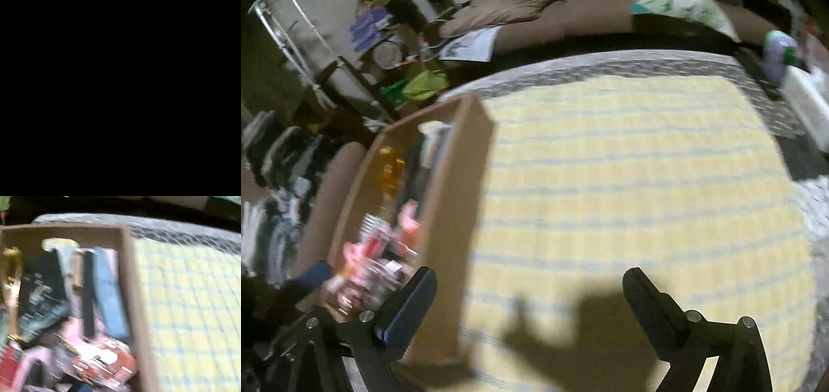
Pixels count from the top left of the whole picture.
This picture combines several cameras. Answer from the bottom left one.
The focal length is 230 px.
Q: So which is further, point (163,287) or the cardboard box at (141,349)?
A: point (163,287)
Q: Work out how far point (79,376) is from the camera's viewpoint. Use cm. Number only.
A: 20.7
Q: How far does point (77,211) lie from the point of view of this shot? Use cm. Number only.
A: 102.4
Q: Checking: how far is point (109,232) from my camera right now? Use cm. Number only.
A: 36.7
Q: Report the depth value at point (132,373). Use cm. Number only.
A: 21.0
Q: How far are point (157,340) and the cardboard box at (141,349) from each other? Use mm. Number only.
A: 119
